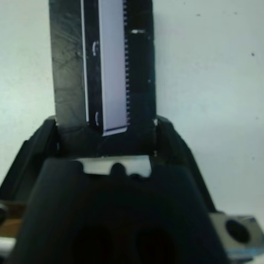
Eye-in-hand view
Question: Is the surface at <206, 105> more in the foreground than the surface at <9, 59>? (Y/N)
Answer: N.

Question: how far between the lid at pixel <112, 60> and the surface at <249, 140>
I need it in cm. Round it. Just the number.
Answer: 14

Question: Which is further into the scene, the lid at pixel <112, 60> or the surface at <56, 169>?
Answer: lid at pixel <112, 60>

